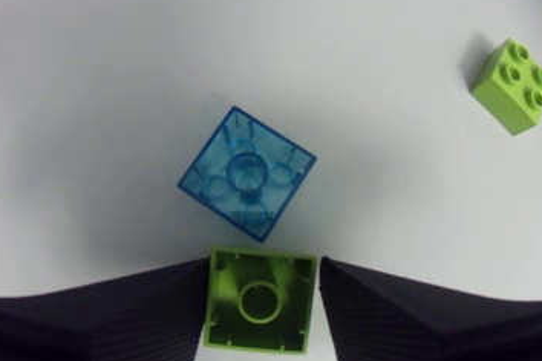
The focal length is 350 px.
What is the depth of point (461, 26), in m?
0.15
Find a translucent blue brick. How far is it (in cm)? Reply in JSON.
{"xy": [245, 175], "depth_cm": 10.7}
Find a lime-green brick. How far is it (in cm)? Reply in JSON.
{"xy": [510, 87], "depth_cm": 12.0}
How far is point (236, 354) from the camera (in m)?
0.12
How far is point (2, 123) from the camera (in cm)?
12.7
